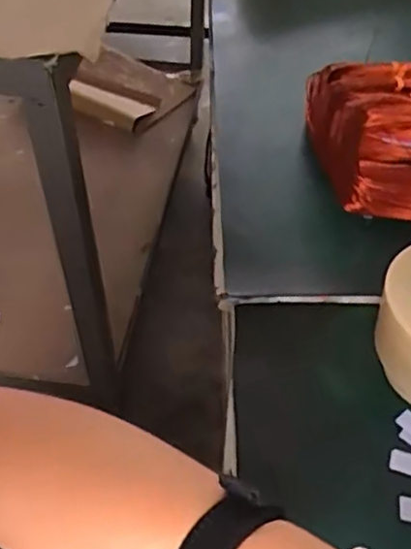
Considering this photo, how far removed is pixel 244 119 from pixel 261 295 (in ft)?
0.97

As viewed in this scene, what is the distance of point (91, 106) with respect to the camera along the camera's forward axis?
5.557 ft

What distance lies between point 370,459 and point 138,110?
4.581 feet

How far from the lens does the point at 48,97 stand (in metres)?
0.69

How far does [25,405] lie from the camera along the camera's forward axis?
1.148ft

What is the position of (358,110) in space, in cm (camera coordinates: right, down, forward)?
(14.5, -15.6, 59.8)

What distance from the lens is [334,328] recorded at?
1.694ft

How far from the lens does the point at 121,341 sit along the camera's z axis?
50.19 inches

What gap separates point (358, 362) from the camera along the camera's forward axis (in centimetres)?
49.2

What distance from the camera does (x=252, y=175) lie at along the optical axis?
65.1 centimetres

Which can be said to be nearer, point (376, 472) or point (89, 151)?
point (376, 472)

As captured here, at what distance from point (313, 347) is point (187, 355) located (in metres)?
0.95

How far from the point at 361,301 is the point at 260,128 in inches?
11.79

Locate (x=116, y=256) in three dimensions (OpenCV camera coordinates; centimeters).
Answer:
(-17.2, -3.5, 124.6)

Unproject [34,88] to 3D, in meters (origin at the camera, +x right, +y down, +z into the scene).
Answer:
(-0.183, -0.199, 0.685)

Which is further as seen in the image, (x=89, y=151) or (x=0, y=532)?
(x=89, y=151)

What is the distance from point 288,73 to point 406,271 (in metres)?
0.42

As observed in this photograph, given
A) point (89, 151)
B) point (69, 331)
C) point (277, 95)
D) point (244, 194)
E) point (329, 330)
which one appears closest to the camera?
point (329, 330)

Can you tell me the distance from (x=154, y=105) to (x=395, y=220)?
1.22 m

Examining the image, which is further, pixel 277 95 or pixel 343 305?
pixel 277 95

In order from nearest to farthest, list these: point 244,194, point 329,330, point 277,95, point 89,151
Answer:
point 329,330
point 244,194
point 277,95
point 89,151

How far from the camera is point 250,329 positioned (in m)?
0.53

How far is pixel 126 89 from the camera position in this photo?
188.2 cm
